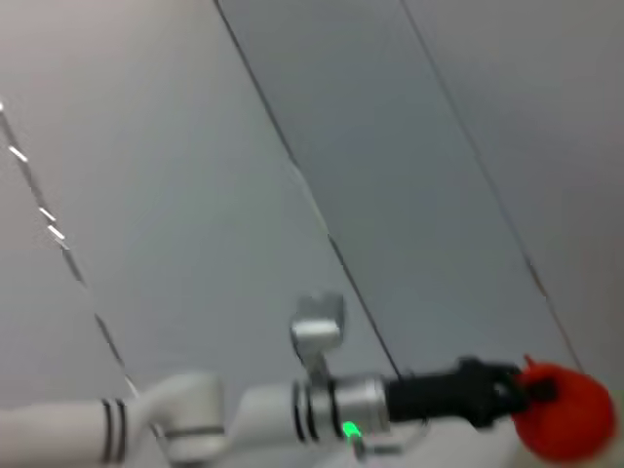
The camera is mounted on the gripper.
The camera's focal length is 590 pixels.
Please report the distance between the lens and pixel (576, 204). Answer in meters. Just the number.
0.607
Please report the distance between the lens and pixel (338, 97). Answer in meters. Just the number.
0.838
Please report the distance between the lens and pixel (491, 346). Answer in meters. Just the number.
0.815
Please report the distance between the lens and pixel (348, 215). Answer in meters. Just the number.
0.964
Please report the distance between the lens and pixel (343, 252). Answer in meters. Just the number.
1.024
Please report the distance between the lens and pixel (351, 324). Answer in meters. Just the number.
1.048
